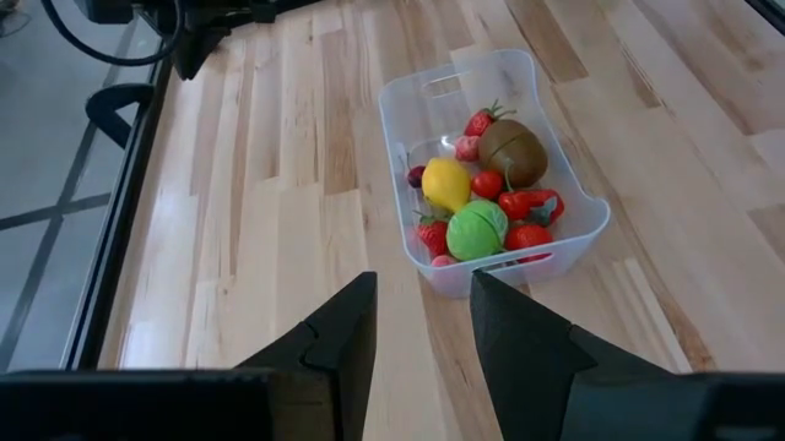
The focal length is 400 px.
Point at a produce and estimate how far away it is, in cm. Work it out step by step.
Location: (482, 206)
Edge pixels: (447, 235), (508, 222)
Span in the image = √((508 - 447)² + (235 - 222)²) = 62 px
Actual span ≈ 4.8 cm
Distance from the camera = focal length · actual span / span in the image = 400 · 4.8 / 62 = 31.0 cm
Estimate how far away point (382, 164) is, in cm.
41.8
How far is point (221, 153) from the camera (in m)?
0.479
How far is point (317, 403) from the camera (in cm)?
4.8
